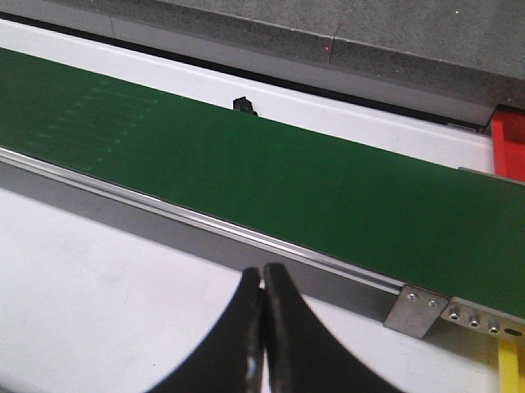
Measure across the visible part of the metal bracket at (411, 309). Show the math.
Physical span ≈ 3.3 cm
Opposite edges: (396, 301), (433, 321)
Span in pixels = √((433 − 396)² + (321 − 301)²) = 42 px
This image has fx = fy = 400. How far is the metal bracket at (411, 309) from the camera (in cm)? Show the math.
Depth = focal length × physical span ÷ span in pixels = 400 × 3.3 ÷ 42 = 31.4 cm
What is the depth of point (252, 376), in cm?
6.5
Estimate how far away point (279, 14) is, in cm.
56.0
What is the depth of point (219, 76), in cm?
62.1
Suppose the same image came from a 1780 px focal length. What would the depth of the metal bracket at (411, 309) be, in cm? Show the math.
Depth = focal length × physical span ÷ span in pixels = 1780 × 3.3 ÷ 42 = 139.9 cm
